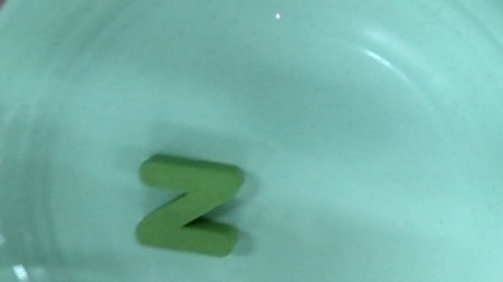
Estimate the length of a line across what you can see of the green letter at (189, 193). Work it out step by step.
True size ~ 2.9 cm
Endpoints: (183, 250), (194, 160)
Apparent size = sqrt((194 - 183)**2 + (250 - 160)**2) = 91 px
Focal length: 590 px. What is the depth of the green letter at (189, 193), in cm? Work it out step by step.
Depth = focal length * true size / apparent size = 590 * 2.9 / 91 = 18.8 cm
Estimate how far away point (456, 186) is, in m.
0.184
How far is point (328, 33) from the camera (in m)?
0.175
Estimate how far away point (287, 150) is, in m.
0.184
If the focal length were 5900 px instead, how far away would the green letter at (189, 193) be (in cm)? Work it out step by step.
Depth = focal length * true size / apparent size = 5900 * 2.9 / 91 = 188.0 cm
